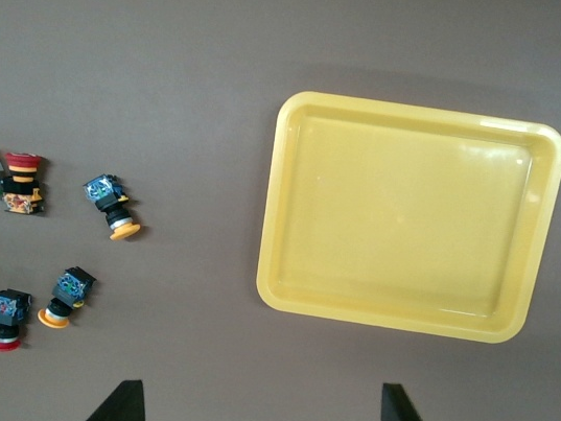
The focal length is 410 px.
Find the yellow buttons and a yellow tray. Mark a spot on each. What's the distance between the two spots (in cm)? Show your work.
Yellow buttons: at (63, 297), depth ≈ 52.0 cm
Yellow tray: at (407, 218), depth ≈ 49.9 cm
Difference in the image plane ≈ 45.1 cm
Depth difference = 52.0 - 49.9 = 2.1 cm
Straight-line distance = √(difference in the image plane² + depth difference²) = √(45.1² + 2.1²) = 45.1 cm
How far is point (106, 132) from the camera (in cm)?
51.3
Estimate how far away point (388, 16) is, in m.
0.465
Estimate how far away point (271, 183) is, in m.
0.483
